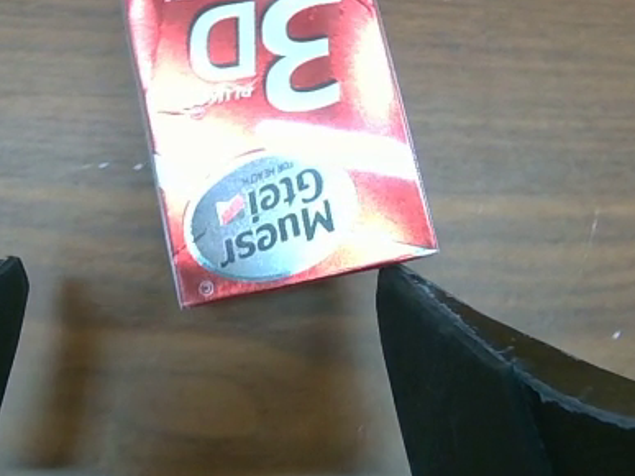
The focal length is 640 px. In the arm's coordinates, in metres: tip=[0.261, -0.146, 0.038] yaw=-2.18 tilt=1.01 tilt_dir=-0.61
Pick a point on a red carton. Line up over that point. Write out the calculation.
Red carton: at (291, 184)
Going straight down, the gripper lands at: (198, 286)
Gap right in the picture ~ 0.020 m
Gap up in the picture ~ 0.021 m
Picture right, in the arm's axes = (cos(yaw), sin(yaw)) = (cos(-2.18), sin(-2.18)) = (-0.572, -0.820)
Picture up, in the arm's axes = (-sin(yaw), cos(yaw)) = (0.820, -0.572)
Move = gap right * picture right + gap up * picture up = 0.020 * (-0.572, -0.820) + 0.021 * (0.820, -0.572) = (0.006, -0.028) m
New position = tip + move = (0.261, -0.146) + (0.006, -0.028) = (0.267, -0.174) m
Distance to move = sqrt(0.006**2 + (-0.028)**2) = 0.029 m
Lined up before moving (within 0.02 m)? 0.029 >= 0.02, so no
